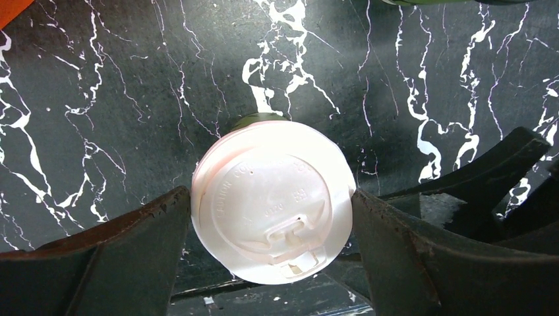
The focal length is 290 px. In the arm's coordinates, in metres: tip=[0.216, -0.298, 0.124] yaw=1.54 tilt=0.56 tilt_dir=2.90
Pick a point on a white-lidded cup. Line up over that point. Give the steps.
White-lidded cup: at (274, 182)
Spot straight below the gripper: (269, 194)
Gap right in the picture ≈ 0.002 m
Gap up in the picture ≈ 0.010 m
Picture right, in the arm's axes = (cos(yaw), sin(yaw)) = (cos(1.54), sin(1.54)) = (0.031, 1.000)
Picture up, in the arm's axes = (-sin(yaw), cos(yaw)) = (-1.000, 0.031)
Move = gap right × picture right + gap up × picture up = 0.002 × (0.031, 1.000) + 0.010 × (-1.000, 0.031) = (-0.010, 0.002) m
Target = tip + move = (0.216, -0.298) + (-0.010, 0.002) = (0.206, -0.296) m
Distance to move = √((-0.010)² + 0.002²) = 0.010 m
Lined up to begin with (within 0.02 m)? 0.010 < 0.02, so yes
